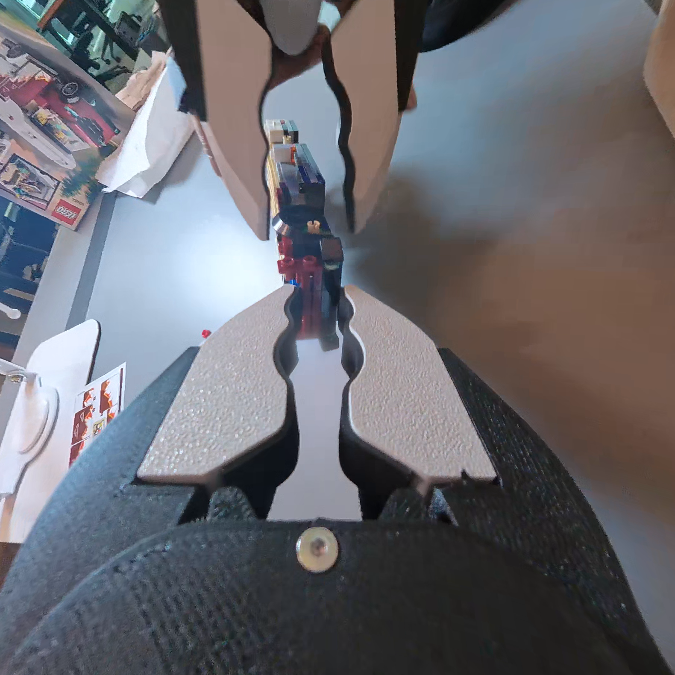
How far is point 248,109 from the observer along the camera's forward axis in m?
0.13

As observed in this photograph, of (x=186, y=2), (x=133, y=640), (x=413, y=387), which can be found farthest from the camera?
(x=186, y=2)

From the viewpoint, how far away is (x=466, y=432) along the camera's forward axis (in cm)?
7.5

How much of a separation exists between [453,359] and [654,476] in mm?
107

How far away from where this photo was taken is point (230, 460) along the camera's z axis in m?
0.07

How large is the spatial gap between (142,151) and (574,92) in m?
0.41

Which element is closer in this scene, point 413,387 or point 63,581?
point 63,581

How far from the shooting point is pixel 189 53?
11.8 cm

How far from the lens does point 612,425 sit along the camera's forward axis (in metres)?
0.15

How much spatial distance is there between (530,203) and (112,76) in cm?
461.6

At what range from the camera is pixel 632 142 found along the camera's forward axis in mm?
171

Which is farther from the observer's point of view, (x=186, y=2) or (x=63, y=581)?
(x=186, y=2)

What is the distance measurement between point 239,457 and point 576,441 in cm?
14.6

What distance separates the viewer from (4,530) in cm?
34.5

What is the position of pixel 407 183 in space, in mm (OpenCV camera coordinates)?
(46, -107, 232)

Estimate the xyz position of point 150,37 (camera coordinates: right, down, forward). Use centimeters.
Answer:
(-38.5, -61.2, 63.7)

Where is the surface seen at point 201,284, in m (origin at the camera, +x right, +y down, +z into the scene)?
(-0.130, -0.051, 0.314)

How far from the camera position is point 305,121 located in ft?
1.01

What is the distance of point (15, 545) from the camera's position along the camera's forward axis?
33.7 centimetres

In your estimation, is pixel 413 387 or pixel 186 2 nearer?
pixel 413 387

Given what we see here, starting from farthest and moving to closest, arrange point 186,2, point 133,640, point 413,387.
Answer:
1. point 186,2
2. point 413,387
3. point 133,640

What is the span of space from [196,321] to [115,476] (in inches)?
10.15

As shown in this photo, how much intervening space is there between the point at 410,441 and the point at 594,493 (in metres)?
0.12
